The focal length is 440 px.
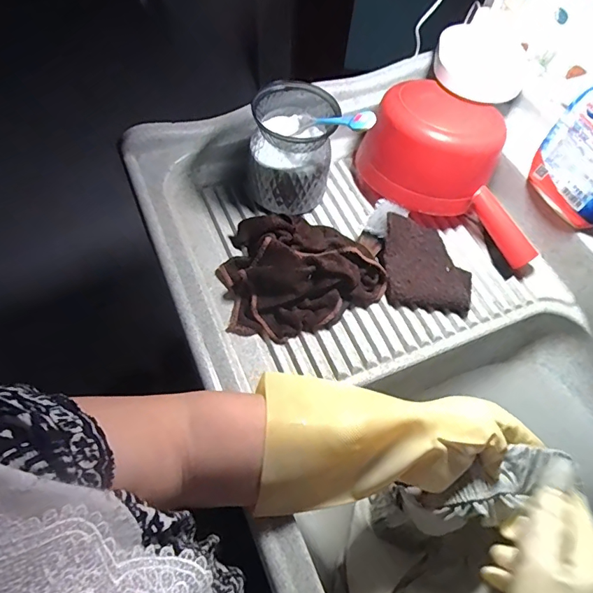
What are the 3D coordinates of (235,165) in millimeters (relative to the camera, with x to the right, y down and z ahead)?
(-81, -173, 581)

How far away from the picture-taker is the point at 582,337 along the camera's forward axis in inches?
22.52

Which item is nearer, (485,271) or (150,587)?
(150,587)

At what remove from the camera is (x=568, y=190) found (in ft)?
1.704

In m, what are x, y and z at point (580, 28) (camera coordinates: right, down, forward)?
(0.346, -0.326, 0.536)

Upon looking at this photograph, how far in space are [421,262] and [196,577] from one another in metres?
0.417

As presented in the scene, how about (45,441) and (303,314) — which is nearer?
(45,441)

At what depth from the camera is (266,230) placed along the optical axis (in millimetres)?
512

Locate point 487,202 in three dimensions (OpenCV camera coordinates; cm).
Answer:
(24.7, -12.1, 56.8)

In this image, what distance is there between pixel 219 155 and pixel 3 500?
1.598 feet

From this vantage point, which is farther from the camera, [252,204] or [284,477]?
[252,204]

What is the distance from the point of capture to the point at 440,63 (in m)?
0.594

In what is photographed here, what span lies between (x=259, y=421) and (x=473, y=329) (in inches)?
12.20

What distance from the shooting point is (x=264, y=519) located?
364 millimetres

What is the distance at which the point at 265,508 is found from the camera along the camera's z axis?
14.18 inches

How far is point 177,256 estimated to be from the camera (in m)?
0.487

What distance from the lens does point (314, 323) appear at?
1.609 feet

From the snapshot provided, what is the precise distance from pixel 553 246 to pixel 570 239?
0.029 metres

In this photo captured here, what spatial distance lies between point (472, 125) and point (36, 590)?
59.5 centimetres

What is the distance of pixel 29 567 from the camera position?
0.181 meters

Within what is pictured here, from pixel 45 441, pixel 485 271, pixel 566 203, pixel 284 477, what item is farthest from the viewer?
pixel 485 271

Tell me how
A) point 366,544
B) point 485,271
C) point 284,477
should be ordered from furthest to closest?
point 485,271, point 366,544, point 284,477

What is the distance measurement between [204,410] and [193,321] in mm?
132
